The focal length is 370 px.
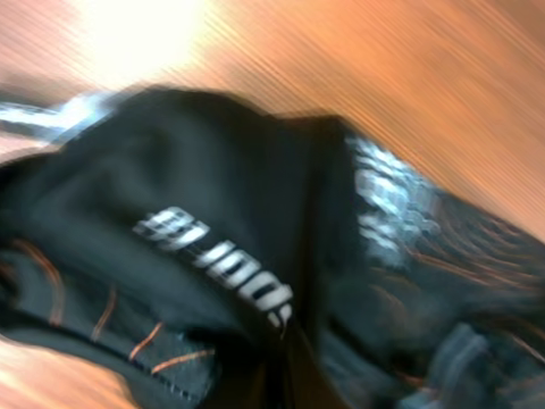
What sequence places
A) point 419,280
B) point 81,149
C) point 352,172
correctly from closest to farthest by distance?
point 81,149 < point 352,172 < point 419,280

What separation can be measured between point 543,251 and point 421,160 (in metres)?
0.101

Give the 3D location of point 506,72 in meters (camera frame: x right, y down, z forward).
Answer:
(0.132, -0.074, 0.204)

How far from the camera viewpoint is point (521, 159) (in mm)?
215

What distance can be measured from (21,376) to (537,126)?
1.096 feet

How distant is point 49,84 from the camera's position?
18.4 centimetres

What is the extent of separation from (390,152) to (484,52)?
0.247ft

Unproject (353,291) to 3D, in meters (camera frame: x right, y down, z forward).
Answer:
(0.048, 0.051, 0.217)

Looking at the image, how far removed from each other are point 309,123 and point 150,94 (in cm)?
8.3

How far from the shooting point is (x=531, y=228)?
8.82 inches

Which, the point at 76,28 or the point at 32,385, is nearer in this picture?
the point at 76,28

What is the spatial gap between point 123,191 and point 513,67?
220 mm

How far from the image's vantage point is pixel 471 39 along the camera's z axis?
0.199 metres

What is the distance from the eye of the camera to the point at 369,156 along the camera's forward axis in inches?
7.90

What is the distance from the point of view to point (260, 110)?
0.641 feet

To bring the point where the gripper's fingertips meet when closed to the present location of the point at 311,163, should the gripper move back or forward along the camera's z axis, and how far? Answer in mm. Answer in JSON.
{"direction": "forward", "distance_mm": 97}

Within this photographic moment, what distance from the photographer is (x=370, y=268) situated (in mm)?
215

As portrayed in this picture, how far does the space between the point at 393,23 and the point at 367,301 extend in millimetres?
157

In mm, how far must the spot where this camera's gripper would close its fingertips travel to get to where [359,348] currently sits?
153

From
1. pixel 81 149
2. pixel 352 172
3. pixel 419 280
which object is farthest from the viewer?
pixel 419 280

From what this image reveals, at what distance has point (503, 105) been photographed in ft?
0.680

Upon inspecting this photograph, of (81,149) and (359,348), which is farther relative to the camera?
(359,348)

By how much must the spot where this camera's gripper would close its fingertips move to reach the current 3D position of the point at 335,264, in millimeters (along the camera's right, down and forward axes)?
(35, 0, 113)

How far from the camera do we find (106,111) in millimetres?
180

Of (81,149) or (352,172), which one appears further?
(352,172)

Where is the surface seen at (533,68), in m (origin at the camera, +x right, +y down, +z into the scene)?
(0.148, -0.077, 0.205)

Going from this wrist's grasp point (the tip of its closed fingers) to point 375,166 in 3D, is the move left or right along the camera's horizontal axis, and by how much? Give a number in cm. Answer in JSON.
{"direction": "right", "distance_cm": 5.6}
